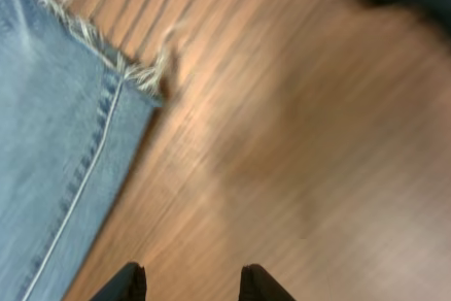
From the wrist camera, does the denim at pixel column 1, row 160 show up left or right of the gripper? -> Confirmed: left.
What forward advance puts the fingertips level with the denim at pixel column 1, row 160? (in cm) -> About 11.7cm along the axis.
